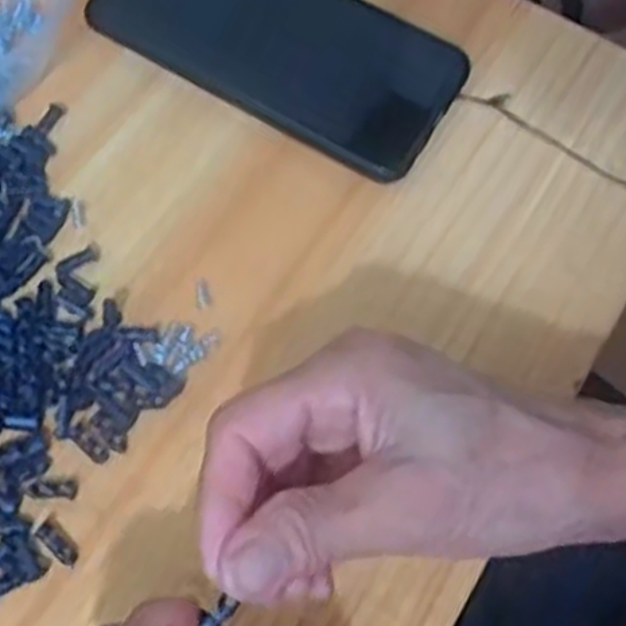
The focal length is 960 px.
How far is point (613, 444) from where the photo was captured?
0.28 meters

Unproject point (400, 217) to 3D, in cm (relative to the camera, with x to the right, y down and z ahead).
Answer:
(3.6, -4.0, 39.8)

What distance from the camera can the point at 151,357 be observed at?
36.0cm

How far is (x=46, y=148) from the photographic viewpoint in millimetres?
392

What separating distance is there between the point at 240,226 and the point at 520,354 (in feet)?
0.40

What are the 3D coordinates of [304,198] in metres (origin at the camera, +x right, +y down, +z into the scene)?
(-0.003, -0.048, 0.401)

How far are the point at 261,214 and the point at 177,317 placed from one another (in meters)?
0.06

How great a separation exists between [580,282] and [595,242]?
0.068ft

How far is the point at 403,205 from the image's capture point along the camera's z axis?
0.40 m

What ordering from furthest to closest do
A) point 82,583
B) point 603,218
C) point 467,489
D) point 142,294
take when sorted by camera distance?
point 603,218
point 142,294
point 82,583
point 467,489

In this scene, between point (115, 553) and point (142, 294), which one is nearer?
point (115, 553)

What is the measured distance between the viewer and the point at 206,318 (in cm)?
37.2

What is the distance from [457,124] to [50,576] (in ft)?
0.81

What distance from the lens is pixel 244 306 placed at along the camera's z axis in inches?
14.80

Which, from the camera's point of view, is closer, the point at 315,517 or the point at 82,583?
the point at 315,517

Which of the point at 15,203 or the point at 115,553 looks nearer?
the point at 115,553

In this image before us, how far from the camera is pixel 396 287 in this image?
0.39 metres

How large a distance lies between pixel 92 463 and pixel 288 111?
0.557 feet

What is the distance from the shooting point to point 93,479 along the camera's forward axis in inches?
13.47

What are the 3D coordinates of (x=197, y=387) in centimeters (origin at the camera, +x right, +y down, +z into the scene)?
(-4.3, 2.7, 35.7)

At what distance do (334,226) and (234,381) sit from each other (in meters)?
0.08

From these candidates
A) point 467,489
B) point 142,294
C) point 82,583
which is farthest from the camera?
point 142,294

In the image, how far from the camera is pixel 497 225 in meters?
0.40
